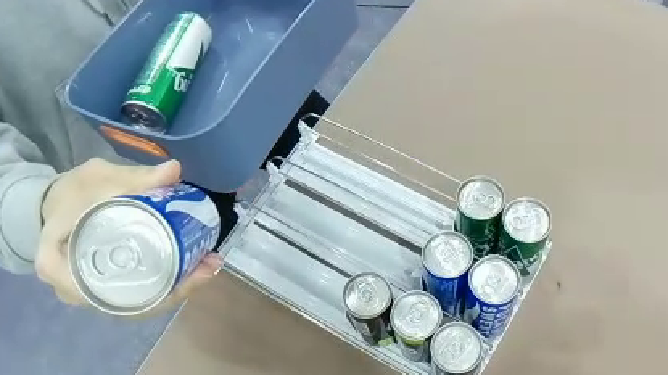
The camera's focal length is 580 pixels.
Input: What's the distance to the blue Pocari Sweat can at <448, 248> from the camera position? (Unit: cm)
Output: Around 57.7 cm.
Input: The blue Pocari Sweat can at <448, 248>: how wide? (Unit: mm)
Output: Around 43 mm.
